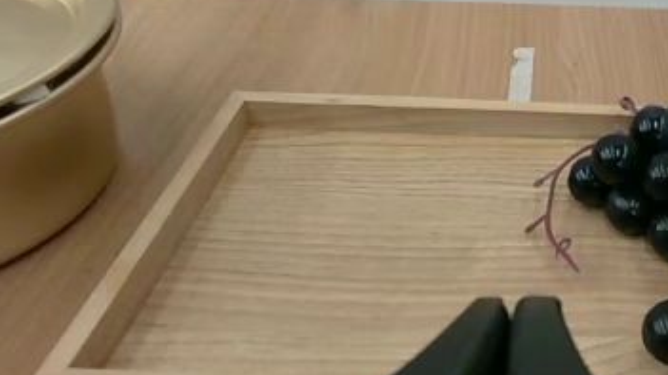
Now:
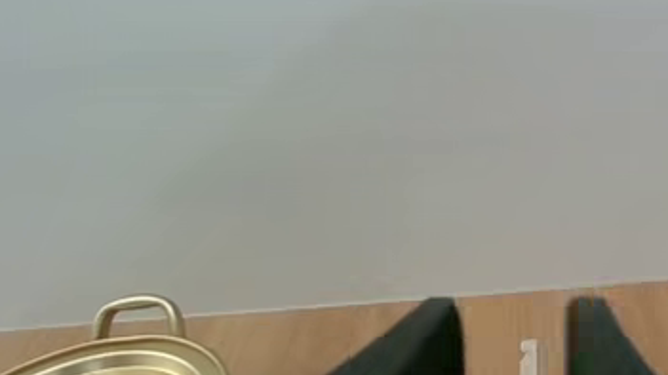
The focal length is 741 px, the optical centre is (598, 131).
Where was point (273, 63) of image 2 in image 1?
out of view
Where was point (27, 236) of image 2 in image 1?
out of view
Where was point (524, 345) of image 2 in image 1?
[518, 52]
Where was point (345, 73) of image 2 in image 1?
out of view
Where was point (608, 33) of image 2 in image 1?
out of view
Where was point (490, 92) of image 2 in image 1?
out of view
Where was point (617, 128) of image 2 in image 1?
out of view
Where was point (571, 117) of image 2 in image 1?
out of view
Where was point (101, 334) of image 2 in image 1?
out of view
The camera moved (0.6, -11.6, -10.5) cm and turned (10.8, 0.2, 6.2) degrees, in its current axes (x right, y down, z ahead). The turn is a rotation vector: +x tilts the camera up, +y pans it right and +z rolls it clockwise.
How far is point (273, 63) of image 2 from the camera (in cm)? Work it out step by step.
Match in image 1: out of view, so can't triangulate
Depth ≈ 49.4 cm
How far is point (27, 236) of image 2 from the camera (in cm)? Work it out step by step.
Match in image 1: out of view, so can't triangulate
Depth ≈ 53.6 cm
